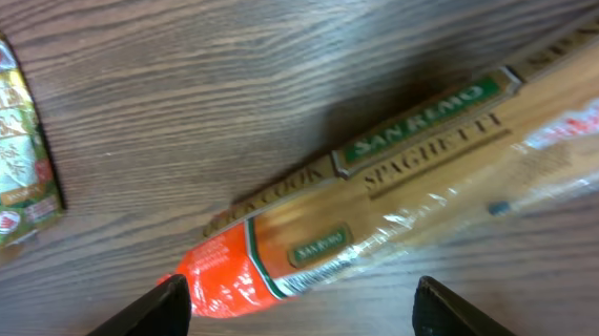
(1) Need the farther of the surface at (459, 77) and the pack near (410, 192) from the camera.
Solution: The surface at (459, 77).
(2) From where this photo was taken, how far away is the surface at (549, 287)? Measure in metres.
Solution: Around 0.194m.
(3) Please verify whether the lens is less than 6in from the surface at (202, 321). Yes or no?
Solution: No.
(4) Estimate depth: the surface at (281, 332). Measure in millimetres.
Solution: Around 265mm.
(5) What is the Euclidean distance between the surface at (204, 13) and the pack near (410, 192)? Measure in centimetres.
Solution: Around 13.5cm.
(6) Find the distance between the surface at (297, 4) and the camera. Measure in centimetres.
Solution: Around 16.2cm.
